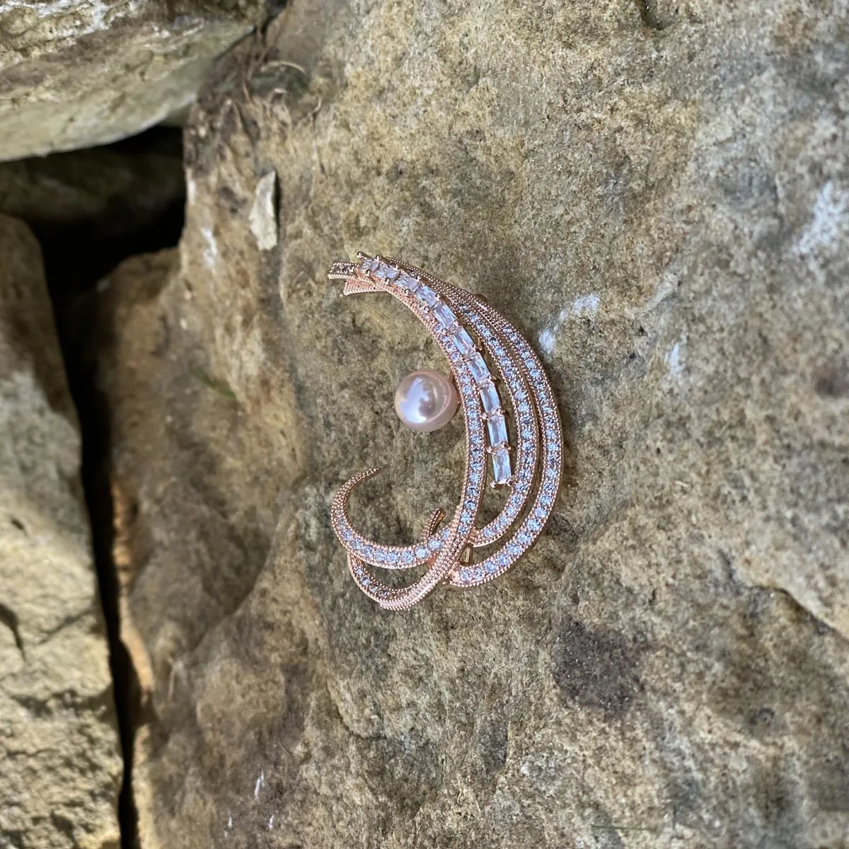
For the rose gold metal setting located at (483, 440), is its width over 5 cm? Reply YES or NO. NO
